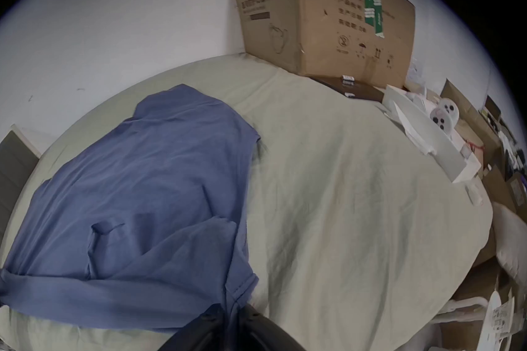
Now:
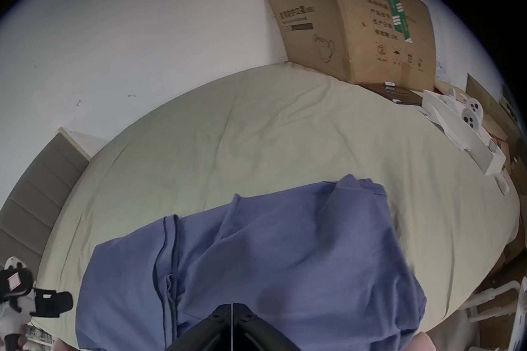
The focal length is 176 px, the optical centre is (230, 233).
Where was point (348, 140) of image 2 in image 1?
[265, 139]
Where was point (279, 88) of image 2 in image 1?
[217, 79]
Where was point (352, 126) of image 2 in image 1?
[278, 122]
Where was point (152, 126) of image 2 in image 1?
[92, 124]
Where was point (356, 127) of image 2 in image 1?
[282, 123]
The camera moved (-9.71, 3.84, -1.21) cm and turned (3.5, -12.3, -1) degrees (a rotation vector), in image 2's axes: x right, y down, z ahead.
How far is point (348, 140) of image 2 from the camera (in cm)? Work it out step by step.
In image 1: (265, 139)
Lens distortion: too large to triangulate
Depth ≈ 21.7 cm
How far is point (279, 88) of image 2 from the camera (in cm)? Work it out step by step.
In image 1: (217, 79)
Lens distortion: too large to triangulate
Depth ≈ 39.8 cm
